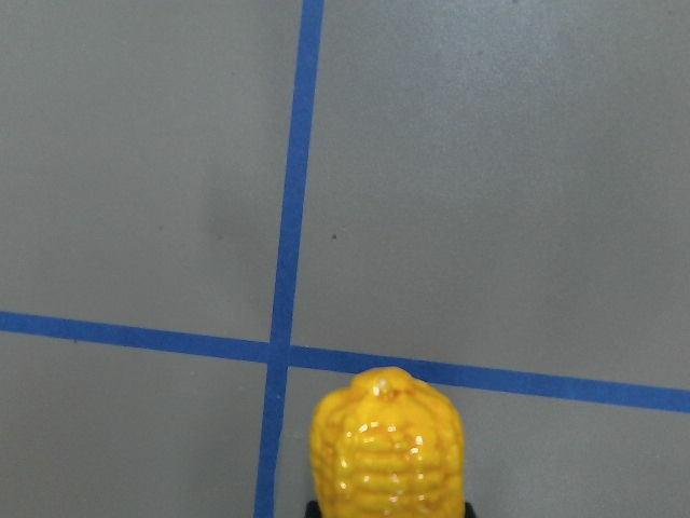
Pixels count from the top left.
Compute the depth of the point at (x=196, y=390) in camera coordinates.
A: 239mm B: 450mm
A

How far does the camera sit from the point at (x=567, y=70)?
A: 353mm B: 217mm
B

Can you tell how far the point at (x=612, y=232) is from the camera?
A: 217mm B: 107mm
A

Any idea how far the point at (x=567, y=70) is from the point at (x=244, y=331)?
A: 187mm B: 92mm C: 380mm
A

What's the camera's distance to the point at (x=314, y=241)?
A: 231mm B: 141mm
A

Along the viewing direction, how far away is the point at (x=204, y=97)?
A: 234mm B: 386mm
A

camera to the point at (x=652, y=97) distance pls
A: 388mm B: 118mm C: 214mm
C

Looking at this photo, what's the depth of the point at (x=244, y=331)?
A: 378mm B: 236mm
B

